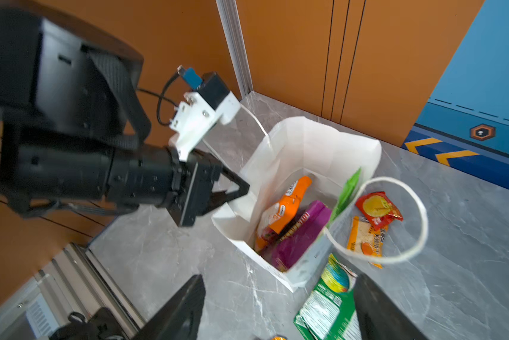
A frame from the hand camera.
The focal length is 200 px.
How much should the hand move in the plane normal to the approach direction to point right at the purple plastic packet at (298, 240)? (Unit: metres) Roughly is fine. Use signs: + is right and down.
[0.04, 0.19]
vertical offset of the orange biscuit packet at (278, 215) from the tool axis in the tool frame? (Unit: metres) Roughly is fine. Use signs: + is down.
0.14
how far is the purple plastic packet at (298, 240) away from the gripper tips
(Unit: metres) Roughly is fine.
0.29
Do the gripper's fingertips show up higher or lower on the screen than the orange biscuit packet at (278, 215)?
lower
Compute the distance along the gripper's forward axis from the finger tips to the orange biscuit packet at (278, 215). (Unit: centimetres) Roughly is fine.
22
